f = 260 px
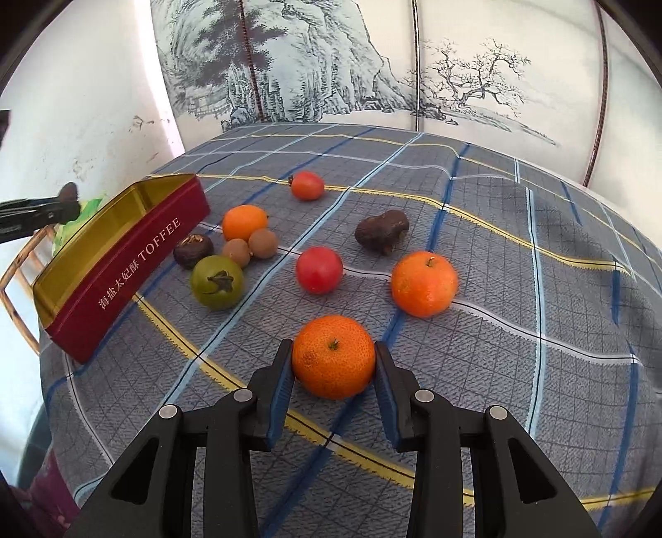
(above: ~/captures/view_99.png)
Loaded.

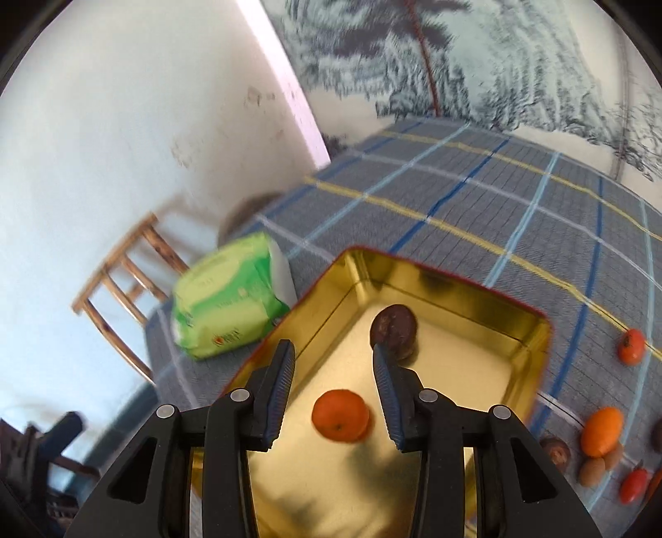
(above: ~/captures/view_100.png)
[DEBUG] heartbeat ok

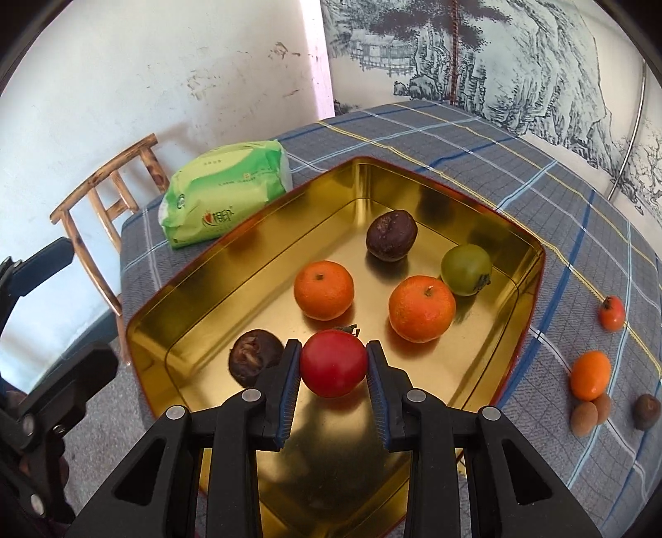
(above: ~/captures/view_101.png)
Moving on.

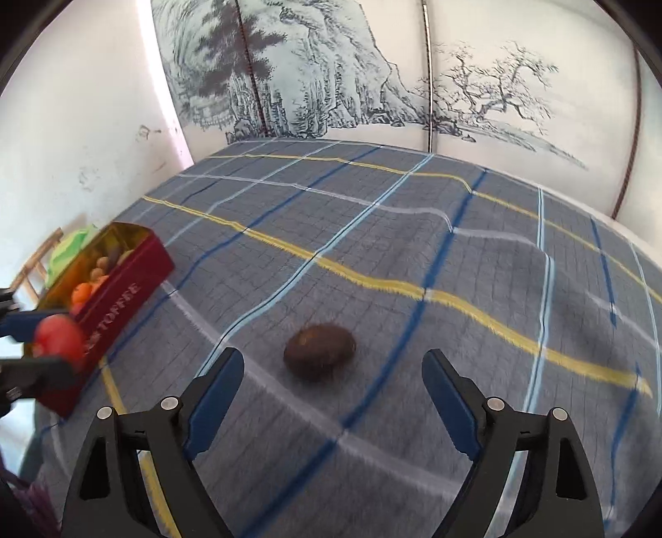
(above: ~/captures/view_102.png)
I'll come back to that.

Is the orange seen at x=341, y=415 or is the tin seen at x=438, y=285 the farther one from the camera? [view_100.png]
the tin
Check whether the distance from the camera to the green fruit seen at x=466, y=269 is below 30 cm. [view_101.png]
yes
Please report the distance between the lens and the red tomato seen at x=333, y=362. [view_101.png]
approx. 10.2 cm
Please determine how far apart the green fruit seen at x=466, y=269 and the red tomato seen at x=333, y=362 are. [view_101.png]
approx. 10.7 cm
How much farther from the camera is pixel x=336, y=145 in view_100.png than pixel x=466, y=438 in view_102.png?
80.9 cm
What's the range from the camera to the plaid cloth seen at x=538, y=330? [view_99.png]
approx. 13.2 cm
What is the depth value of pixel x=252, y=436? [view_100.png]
approx. 6.4 cm
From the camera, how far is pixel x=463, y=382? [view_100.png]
approx. 16.1 cm
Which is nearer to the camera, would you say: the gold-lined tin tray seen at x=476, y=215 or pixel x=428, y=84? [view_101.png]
the gold-lined tin tray seen at x=476, y=215
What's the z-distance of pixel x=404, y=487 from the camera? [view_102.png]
approx. 9.5 cm
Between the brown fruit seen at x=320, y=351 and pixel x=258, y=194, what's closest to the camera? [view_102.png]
the brown fruit seen at x=320, y=351
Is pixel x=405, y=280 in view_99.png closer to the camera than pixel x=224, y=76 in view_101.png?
yes
